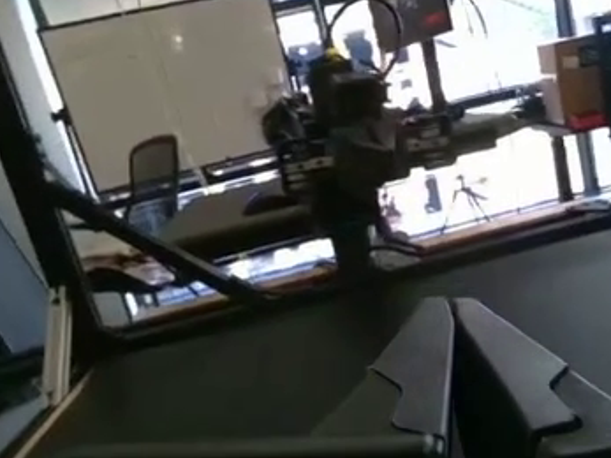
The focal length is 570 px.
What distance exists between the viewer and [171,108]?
3.476 m

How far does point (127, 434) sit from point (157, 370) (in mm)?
139

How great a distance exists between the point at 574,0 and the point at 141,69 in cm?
274.7

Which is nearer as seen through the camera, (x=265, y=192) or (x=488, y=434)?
(x=488, y=434)

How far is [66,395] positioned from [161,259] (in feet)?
0.628

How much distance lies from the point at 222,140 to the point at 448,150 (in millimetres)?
3034

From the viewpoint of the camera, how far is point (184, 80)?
3.462m

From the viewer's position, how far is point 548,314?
549mm

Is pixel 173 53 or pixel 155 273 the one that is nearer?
pixel 155 273

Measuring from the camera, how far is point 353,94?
1.913 feet

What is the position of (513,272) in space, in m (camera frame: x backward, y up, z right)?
(-0.680, -0.054, 0.258)

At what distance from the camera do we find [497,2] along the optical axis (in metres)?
3.537

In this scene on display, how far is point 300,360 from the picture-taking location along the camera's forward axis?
61.8 cm

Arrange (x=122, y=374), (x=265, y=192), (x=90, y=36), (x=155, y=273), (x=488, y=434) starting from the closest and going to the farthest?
(x=488, y=434)
(x=122, y=374)
(x=265, y=192)
(x=155, y=273)
(x=90, y=36)

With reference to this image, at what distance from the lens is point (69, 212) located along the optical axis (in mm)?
772

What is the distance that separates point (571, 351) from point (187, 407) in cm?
37.0

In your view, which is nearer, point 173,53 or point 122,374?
point 122,374

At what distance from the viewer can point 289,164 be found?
58.5 cm

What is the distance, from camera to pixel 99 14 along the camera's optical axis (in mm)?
3717

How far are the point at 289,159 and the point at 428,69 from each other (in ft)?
3.452

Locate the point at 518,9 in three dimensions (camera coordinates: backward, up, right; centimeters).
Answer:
(-353.9, 143.8, 138.8)

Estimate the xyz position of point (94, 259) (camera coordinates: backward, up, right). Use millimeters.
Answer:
(-2782, -138, -932)

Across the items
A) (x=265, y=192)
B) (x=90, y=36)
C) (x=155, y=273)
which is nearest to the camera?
(x=265, y=192)
